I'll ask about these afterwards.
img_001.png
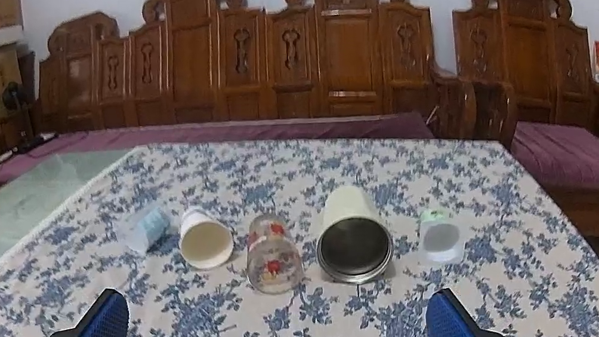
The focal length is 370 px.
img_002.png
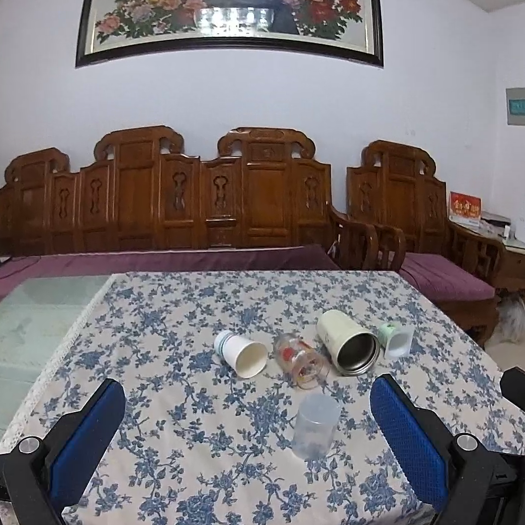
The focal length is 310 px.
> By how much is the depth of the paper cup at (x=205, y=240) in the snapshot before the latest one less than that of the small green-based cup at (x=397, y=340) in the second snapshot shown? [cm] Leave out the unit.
9.0
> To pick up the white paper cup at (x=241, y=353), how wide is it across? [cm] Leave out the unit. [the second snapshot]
5.9
